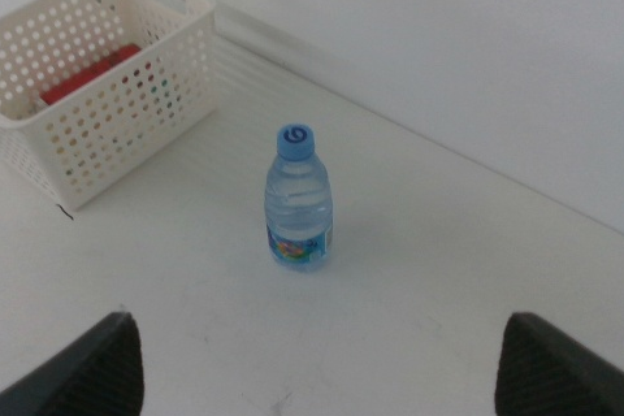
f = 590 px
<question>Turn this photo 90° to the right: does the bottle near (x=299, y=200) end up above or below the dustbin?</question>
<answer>Below.</answer>
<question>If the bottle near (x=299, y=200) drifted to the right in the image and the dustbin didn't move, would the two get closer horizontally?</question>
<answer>No.</answer>
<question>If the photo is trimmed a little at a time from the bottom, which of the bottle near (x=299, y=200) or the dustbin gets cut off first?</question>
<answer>The bottle.</answer>
